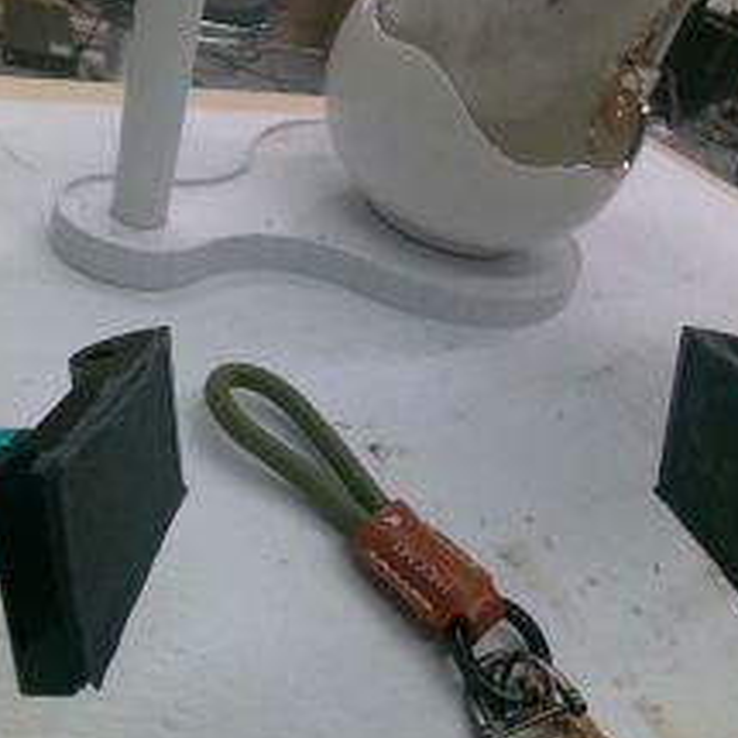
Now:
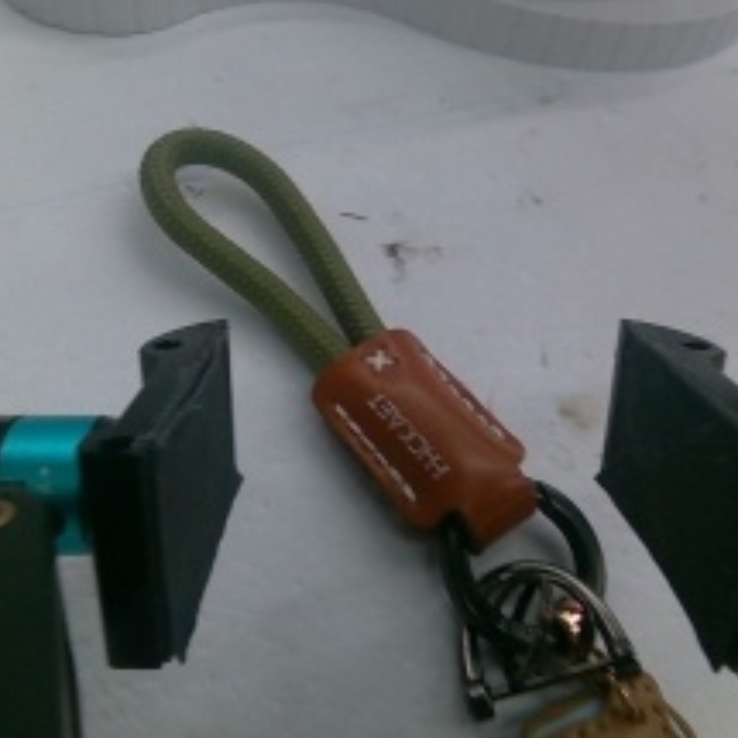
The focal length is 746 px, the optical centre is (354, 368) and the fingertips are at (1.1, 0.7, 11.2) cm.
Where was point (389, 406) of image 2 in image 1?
[406, 549]
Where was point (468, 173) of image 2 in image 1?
[411, 396]
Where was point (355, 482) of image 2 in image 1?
[386, 603]
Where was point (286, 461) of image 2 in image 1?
[335, 592]
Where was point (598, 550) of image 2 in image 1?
[545, 644]
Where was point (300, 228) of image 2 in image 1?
[320, 433]
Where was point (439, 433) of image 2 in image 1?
[440, 565]
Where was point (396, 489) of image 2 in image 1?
[418, 603]
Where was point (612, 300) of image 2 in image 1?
[520, 484]
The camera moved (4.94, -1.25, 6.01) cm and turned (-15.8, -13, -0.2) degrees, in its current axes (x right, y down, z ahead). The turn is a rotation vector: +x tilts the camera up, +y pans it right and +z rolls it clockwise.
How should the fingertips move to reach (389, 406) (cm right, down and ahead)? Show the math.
Same point in image 1: (406, 549)
Lens distortion: small
Corrected for the turn = (406, 549) rotated by (15.8, 13, 0.2) degrees = (579, 343)
Parallax in x = 579 - 389 = 190 px
Pixels from centre = 579 - 354 = 225 px
Depth = (focal length * move right - pixels from centre * move ahead) / parallax = (746 * 4.94 - 225 * 6.01) / 190 = (3685.24 - 1352.25) / 190 = 2332.99 / 190 = 12.3 cm
Right of the camera = (x - centre x) * depth / focal length = (389 - 354) * 12.3 / 746 = 0.6 cm
Down from the camera = (y - centre y) * depth / focal length = (406 - 368) * 12.3 / 746 = 0.6 cm
From the fingertips = (right, down, depth) - fingertips = (0.6, 0.6, 12.3) - (1.1, 0.7, 11.2) = (-0.5, -0.1, 1.1) cm
Between the fingers? maybe
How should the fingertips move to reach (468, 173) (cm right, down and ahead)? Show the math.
Same point in image 1: (411, 396)
Lens distortion: small
Corrected for the turn = (411, 396) rotated by (15.8, 13, 0.2) degrees = (593, 183)
Parallax in x = 593 - 468 = 125 px
Pixels from centre = 593 - 354 = 239 px
Depth = (focal length * move right - pixels from centre * move ahead) / parallax = (746 * 4.94 - 239 * 6.01) / 125 = (3685.24 - 1436.39) / 125 = 2248.85 / 125 = 18.0 cm
Right of the camera = (x - centre x) * depth / focal length = (468 - 354) * 18.0 / 746 = 2.8 cm
Down from the camera = (y - centre y) * depth / focal length = (173 - 368) * 18.0 / 746 = -4.7 cm
From the fingertips = (right, down, depth) - fingertips = (2.8, -4.7, 18.0) - (1.1, 0.7, 11.2) = (1.7, -5.4, 6.8) cm
Between the fingers? no
